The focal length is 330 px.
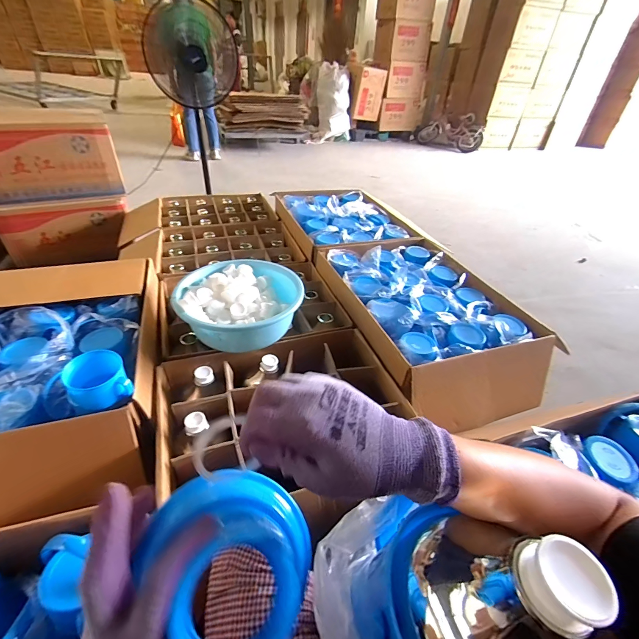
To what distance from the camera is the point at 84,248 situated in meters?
1.91

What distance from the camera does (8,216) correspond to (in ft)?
5.51

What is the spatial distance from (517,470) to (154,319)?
102.6cm

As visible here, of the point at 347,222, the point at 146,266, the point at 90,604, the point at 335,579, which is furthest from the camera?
the point at 347,222

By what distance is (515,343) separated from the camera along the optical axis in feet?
3.07

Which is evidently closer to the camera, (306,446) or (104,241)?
(306,446)

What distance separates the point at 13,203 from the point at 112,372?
1.59 meters

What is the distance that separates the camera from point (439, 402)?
893 mm

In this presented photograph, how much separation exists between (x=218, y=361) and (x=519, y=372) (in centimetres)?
88.2

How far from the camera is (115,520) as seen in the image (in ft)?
0.68

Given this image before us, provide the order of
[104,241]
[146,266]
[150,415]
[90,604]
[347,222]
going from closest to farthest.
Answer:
[90,604] < [150,415] < [146,266] < [347,222] < [104,241]

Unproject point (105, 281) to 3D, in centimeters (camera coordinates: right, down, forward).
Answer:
(-72.8, -12.8, 112.8)

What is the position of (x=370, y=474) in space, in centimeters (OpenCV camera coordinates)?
(3.6, 10.9, 23.4)

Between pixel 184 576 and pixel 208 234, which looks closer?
pixel 184 576

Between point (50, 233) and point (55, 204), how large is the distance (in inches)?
6.48

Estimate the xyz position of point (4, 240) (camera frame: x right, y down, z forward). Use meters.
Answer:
(-1.619, -0.408, 1.704)

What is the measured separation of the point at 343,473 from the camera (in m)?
0.23

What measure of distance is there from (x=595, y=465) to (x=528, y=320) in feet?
1.60

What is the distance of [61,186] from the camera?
1.73 m

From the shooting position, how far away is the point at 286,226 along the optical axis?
1.66 m

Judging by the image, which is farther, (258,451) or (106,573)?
(258,451)

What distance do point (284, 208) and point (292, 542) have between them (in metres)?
1.61

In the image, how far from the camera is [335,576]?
0.38 metres
